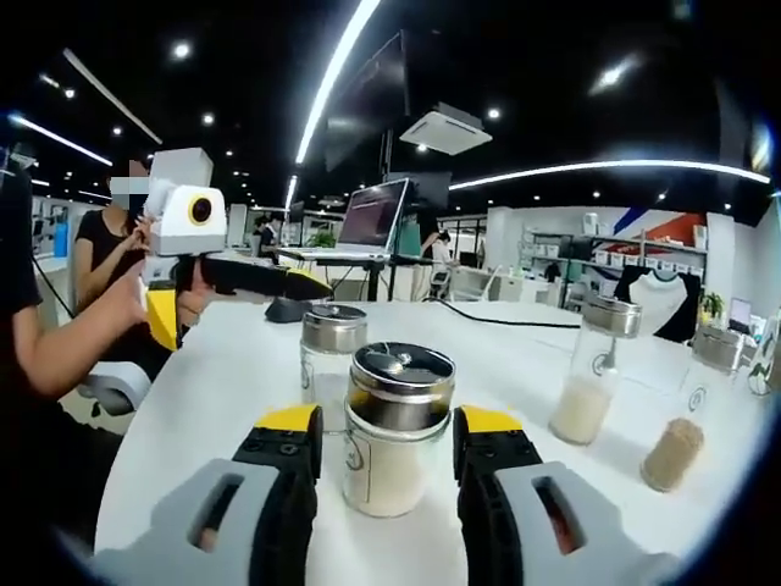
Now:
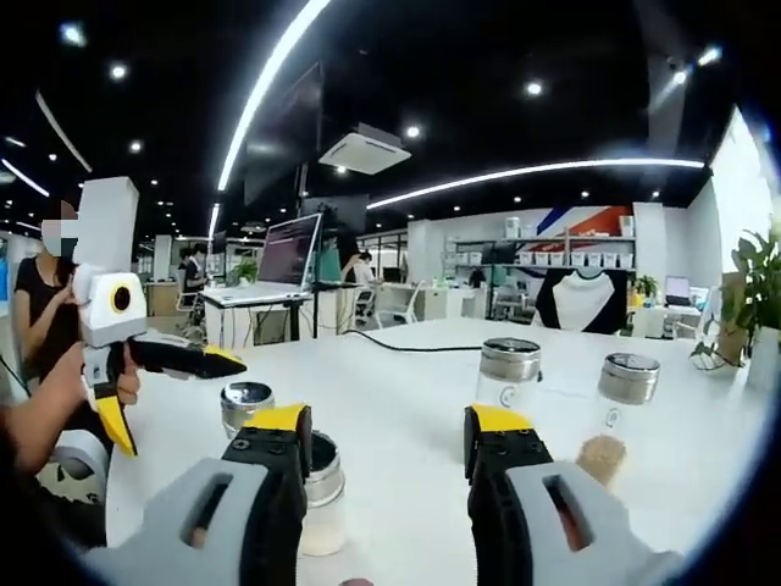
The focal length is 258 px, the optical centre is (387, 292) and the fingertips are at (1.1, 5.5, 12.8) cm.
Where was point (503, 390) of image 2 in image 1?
[596, 356]
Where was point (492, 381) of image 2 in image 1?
[594, 334]
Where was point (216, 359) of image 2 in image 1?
[300, 280]
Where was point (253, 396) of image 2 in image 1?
[344, 314]
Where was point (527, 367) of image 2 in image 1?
[629, 321]
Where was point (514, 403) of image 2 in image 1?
[605, 373]
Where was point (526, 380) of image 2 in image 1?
[627, 336]
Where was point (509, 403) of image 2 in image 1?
[601, 372]
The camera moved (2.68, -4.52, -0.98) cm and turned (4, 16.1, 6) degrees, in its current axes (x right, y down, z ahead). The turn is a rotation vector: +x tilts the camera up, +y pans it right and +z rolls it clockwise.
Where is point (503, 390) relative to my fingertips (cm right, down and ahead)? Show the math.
In image 1: (596, 356)
Lens distortion: too large to triangulate
Depth ≈ 18.2 cm
Right of the camera ≈ 9.3 cm
Down from the camera ≈ 7.8 cm
From the fingertips = (right, down, depth) − fingertips = (9.3, 7.8, 18.2) − (1.1, 5.5, 12.8) = (8.2, 2.3, 5.4) cm
Would closing now pinch that exact spot? no
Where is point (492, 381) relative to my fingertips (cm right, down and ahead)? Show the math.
In image 1: (594, 334)
Lens distortion: too large to triangulate
Depth ≈ 19.0 cm
Right of the camera ≈ 8.5 cm
Down from the camera ≈ 7.3 cm
From the fingertips = (right, down, depth) − fingertips = (8.5, 7.3, 19.0) − (1.1, 5.5, 12.8) = (7.4, 1.8, 6.2) cm
Would closing now pinch that exact spot? no
